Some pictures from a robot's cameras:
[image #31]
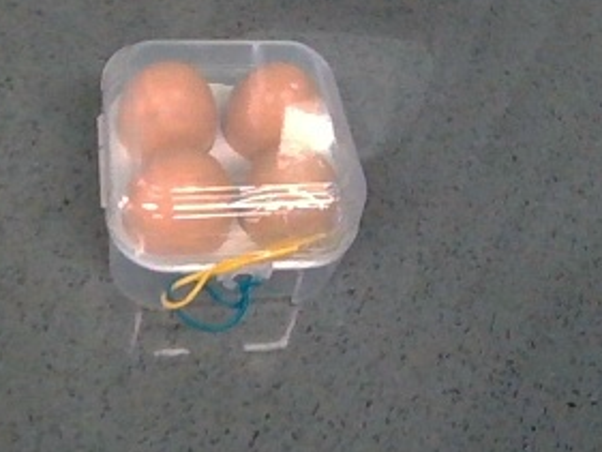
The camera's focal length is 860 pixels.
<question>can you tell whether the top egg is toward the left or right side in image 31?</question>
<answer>left</answer>
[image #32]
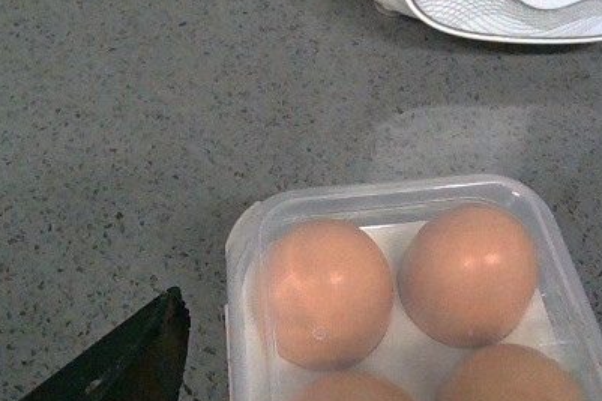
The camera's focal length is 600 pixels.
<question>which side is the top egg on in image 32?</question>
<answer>right</answer>
